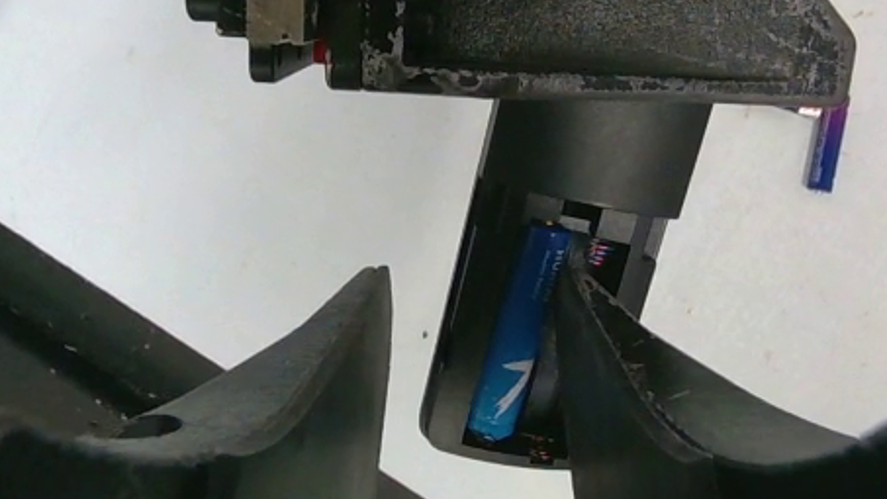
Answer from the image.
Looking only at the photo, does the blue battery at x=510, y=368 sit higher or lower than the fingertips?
lower
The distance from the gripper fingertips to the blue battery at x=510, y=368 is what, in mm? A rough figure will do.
18 millimeters
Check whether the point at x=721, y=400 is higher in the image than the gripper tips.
no
